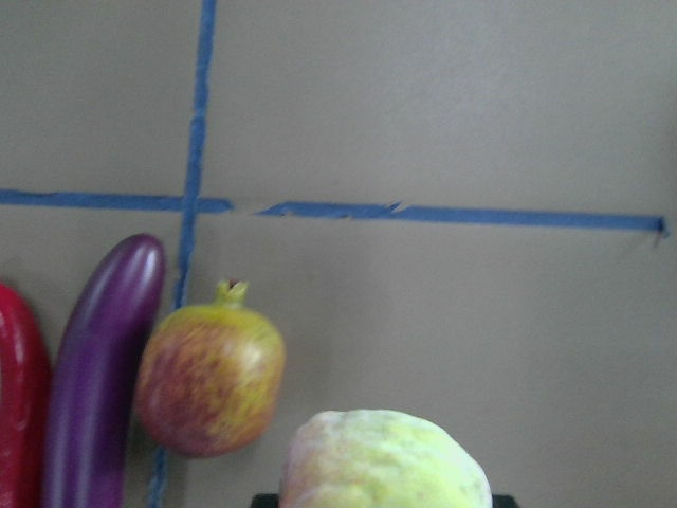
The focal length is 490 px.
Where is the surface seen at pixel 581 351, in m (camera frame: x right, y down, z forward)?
(0.150, 0.062, 0.304)

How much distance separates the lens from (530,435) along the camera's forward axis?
29.5 cm

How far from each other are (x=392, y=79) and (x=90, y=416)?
0.272 m

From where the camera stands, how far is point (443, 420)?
0.295 metres

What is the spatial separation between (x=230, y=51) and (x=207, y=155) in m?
0.075

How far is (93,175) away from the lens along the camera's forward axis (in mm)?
315

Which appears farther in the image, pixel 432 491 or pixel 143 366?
pixel 143 366

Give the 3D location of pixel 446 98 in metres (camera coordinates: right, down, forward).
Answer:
(0.072, -0.103, 0.328)

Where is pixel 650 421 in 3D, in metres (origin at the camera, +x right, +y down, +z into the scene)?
(0.190, 0.104, 0.299)

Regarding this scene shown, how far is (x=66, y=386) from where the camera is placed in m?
0.256

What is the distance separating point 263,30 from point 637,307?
305 millimetres

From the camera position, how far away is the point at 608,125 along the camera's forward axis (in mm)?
328

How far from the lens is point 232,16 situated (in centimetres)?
33.6

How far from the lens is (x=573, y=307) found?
308 millimetres

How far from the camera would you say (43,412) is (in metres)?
0.271

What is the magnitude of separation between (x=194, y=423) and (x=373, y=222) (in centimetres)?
15.9

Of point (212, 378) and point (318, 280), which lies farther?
point (318, 280)

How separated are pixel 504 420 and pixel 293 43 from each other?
27.9 centimetres

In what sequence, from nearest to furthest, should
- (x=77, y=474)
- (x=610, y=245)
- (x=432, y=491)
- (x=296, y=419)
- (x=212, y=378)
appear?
(x=432, y=491) < (x=212, y=378) < (x=77, y=474) < (x=296, y=419) < (x=610, y=245)

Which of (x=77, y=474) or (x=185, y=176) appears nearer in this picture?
(x=77, y=474)

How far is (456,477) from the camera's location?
0.152 metres

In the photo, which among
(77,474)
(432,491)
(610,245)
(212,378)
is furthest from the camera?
(610,245)

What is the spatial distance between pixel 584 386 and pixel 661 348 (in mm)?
56
